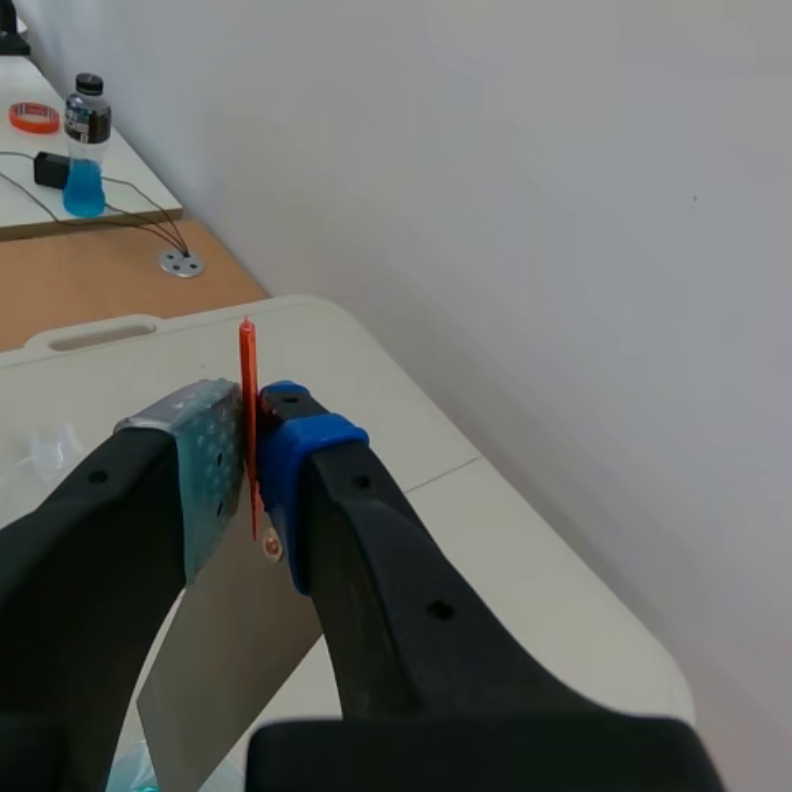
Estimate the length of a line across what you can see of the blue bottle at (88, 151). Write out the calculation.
Physical size ~ 22.5 cm
Opposite edges: (88, 75), (88, 216)
Size in the image = 216 - 75 = 141 px
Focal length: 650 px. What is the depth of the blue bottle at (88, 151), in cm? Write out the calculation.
Distance = focal length * physical size / size in the image = 650 * 22.5 / 141 = 103.7 cm
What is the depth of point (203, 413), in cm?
11.2
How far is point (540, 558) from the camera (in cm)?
55.8
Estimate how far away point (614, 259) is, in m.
0.614
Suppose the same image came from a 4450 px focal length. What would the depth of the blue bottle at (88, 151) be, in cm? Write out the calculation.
Distance = focal length * physical size / size in the image = 4450 * 22.5 / 141 = 710.1 cm
